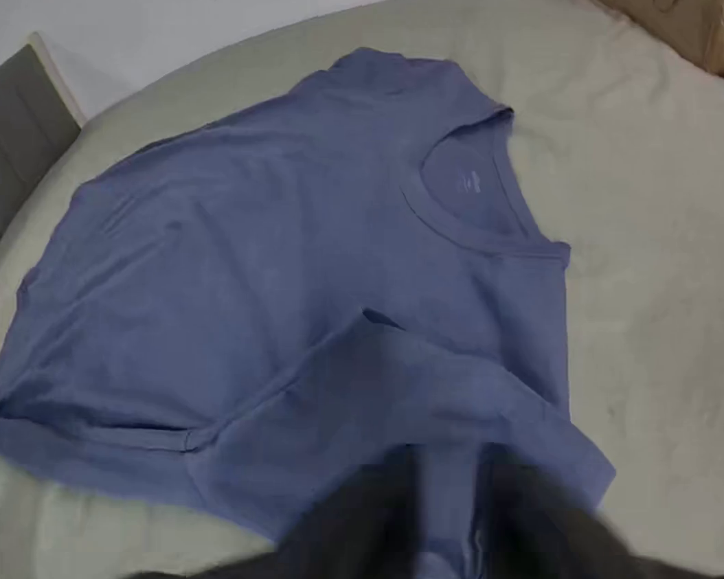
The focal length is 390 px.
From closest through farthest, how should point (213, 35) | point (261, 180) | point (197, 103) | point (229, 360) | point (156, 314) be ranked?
point (229, 360) < point (156, 314) < point (261, 180) < point (197, 103) < point (213, 35)

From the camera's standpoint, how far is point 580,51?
41.6 cm

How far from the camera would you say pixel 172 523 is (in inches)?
8.32

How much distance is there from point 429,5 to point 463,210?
67.6 centimetres

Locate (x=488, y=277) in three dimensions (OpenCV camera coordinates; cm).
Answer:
(8.1, -0.8, 24.1)

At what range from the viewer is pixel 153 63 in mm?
940

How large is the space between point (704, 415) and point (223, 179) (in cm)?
47.7

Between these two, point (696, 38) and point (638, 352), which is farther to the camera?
point (696, 38)

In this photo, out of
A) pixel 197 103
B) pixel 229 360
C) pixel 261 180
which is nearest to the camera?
pixel 229 360

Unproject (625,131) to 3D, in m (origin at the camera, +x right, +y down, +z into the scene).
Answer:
(0.248, -0.158, 0.297)

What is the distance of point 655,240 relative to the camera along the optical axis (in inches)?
8.76

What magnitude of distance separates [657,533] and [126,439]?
33.6cm

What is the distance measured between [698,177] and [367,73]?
0.41 m

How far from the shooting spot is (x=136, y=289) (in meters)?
0.34

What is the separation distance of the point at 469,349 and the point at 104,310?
34.6cm

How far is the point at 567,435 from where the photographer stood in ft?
0.55

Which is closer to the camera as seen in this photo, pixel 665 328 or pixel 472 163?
pixel 665 328

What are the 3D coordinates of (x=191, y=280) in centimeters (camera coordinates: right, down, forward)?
(-14.9, -0.8, 32.4)

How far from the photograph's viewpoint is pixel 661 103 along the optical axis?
31.3 cm

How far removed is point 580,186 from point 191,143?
19.13 inches

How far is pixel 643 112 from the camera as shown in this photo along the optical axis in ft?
1.01

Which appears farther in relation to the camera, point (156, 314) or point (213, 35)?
point (213, 35)

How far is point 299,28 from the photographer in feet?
2.61
